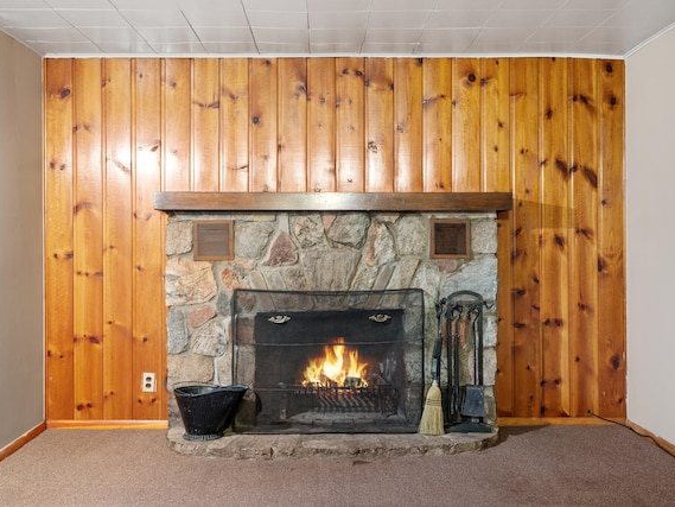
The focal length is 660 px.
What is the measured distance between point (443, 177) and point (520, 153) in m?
0.47

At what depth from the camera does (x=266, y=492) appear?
2.79 meters

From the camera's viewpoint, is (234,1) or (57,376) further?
(57,376)

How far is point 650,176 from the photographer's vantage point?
3558mm

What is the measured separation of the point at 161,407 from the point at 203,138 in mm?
1574

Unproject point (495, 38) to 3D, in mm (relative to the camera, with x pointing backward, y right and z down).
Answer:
(-3524, 844, -1148)

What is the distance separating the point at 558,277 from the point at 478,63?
132 cm

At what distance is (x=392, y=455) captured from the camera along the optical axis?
10.6 feet

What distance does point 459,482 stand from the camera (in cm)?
290

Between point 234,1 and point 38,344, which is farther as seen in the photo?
point 38,344

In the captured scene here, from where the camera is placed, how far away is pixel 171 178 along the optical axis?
3.79 m

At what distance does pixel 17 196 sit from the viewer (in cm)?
346

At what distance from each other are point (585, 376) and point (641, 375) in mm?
301

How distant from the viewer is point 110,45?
11.8 ft

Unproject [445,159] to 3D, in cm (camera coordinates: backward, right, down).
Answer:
(-380, 62, -54)

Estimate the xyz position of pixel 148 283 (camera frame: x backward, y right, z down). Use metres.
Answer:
(-3.80, -1.09, 0.17)

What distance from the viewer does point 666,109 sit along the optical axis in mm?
3396

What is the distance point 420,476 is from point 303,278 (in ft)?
3.83

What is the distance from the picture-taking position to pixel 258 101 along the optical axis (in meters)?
3.78

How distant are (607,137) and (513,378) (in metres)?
1.50
